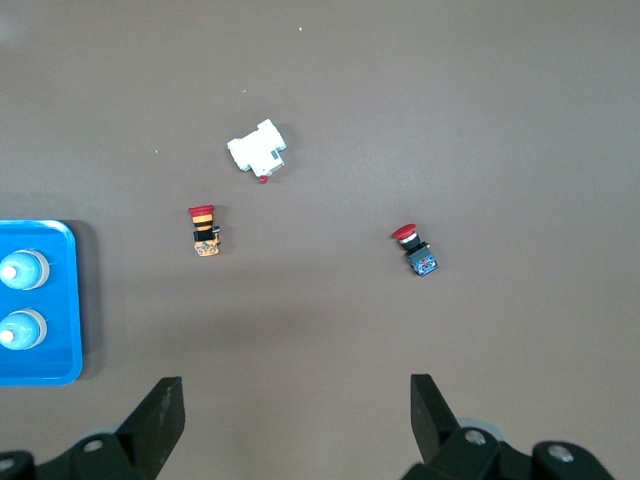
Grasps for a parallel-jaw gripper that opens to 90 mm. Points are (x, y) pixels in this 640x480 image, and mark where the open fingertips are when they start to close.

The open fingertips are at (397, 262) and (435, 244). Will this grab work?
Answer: Yes

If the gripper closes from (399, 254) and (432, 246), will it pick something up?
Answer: Yes

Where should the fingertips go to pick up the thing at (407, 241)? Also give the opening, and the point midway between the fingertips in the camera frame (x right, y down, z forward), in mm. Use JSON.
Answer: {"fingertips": [[398, 258], [430, 240]], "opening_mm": 57, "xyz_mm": [145, 12, 609]}

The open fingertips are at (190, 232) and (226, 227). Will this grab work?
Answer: Yes

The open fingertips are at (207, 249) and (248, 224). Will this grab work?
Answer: No

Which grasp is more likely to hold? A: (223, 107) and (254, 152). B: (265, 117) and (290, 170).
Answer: B

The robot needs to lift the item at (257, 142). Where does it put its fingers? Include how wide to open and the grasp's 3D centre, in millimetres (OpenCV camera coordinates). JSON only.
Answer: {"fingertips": [[245, 176], [283, 131]], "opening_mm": 90, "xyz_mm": [-89, -135, 598]}

